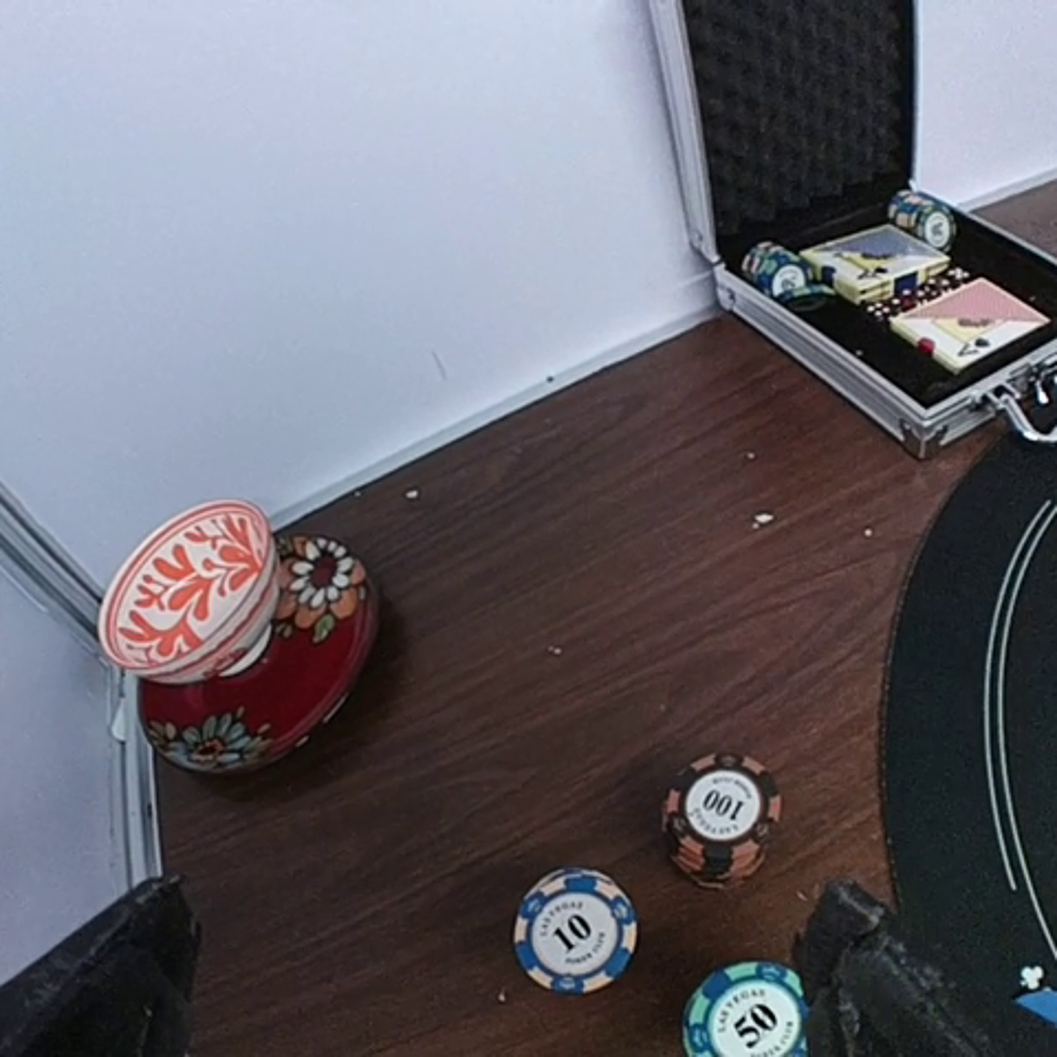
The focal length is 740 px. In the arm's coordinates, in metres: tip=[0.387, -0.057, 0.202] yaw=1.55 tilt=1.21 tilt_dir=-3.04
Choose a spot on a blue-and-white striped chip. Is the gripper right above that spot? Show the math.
Blue-and-white striped chip: pixel (573, 930)
Where the gripper would land: (656, 1046)
Error right in the image ~ -0.018 m
Error up in the image ~ 0.038 m
Image right, in the arm's axes = (cos(yaw), sin(yaw)) = (cos(1.55), sin(1.55)) = (0.021, 1.000)
Image up, in the arm's axes = (-sin(yaw), cos(yaw)) = (-1.000, 0.021)
Move = error right * image right + error up * image up = -0.018 * (0.021, 1.000) + 0.038 * (-1.000, 0.021) = (-0.038, -0.017) m
Goal = tip + move = (0.387, -0.057) + (-0.038, -0.017) = (0.349, -0.074) m
Length of the move = sqrt((-0.038)**2 + (-0.017)**2) = 0.042 m
Lined up (within 0.02 m)? 0.042 >= 0.02, so no
